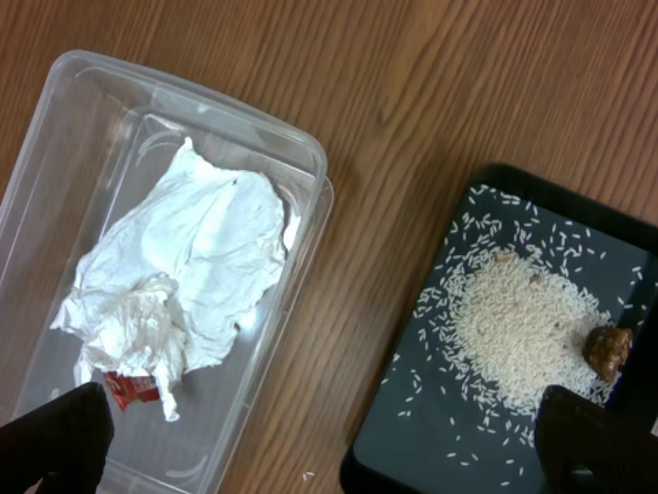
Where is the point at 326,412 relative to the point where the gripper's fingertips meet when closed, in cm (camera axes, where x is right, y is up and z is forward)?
(0.0, -10.4, 27.7)

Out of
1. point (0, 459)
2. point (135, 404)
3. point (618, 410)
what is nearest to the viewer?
point (0, 459)

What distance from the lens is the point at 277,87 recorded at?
1.216ft

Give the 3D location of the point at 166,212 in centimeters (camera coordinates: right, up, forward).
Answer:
(-13.0, 2.8, 35.2)

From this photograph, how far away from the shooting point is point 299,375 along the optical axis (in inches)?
14.68

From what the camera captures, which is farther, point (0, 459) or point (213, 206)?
point (213, 206)

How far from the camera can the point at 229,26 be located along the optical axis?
373 millimetres

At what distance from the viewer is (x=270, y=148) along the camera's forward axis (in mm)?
348

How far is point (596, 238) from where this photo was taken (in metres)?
0.351

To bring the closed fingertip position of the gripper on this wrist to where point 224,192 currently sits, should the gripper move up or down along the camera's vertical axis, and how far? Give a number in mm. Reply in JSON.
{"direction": "up", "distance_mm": 78}

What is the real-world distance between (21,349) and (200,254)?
16.3 centimetres

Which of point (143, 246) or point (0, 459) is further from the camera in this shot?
point (143, 246)

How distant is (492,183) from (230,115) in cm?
20.7

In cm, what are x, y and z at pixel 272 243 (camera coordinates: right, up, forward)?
(-4.6, 0.3, 35.5)

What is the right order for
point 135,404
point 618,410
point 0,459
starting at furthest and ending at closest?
point 135,404
point 618,410
point 0,459

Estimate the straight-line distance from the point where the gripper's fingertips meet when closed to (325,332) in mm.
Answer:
278

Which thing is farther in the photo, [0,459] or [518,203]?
[518,203]

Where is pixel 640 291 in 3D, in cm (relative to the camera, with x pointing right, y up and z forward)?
(24.4, -3.5, 35.0)

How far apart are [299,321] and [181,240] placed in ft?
0.382

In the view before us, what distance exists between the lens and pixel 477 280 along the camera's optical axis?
1.174ft

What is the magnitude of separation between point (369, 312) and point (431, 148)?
0.142 meters

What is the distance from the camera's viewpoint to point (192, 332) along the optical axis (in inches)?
14.04

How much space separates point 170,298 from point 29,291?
102mm

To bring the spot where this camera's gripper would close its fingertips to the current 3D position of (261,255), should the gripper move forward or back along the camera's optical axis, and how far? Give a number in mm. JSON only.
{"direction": "forward", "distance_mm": 259}

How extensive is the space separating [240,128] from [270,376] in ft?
0.666

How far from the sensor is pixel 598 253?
35.1 centimetres

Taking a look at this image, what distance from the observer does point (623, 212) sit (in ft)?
1.065
